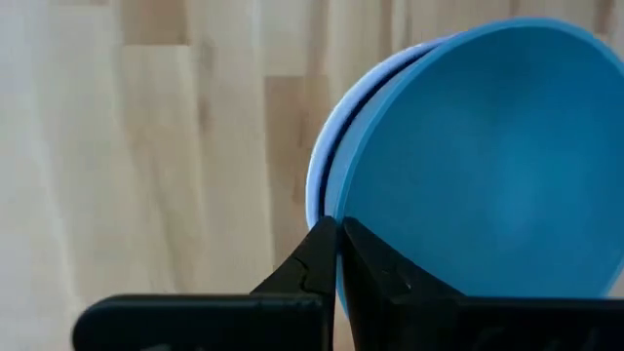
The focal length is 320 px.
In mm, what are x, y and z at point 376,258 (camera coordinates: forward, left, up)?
(75, -15, -19)

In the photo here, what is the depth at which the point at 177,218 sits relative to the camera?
214 mm

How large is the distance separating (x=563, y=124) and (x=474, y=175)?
0.137 ft

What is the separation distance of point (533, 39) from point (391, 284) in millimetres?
108

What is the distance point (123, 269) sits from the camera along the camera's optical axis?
0.21 metres

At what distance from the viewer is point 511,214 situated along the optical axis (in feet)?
0.49

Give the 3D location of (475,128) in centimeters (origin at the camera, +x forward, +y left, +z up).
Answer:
(13.6, -7.0, 2.2)

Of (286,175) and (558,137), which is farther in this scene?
(286,175)

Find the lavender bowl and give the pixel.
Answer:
(320, 166)

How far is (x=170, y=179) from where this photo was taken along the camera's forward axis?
8.17 inches

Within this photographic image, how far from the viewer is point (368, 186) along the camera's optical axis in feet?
0.42

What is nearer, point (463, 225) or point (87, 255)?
point (463, 225)

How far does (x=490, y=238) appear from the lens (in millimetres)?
150

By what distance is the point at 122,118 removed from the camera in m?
0.19

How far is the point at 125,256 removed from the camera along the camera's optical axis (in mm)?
213

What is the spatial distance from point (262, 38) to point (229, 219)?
4.81 inches

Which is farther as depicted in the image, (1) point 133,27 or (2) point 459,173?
(1) point 133,27

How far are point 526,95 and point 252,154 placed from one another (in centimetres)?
15.6
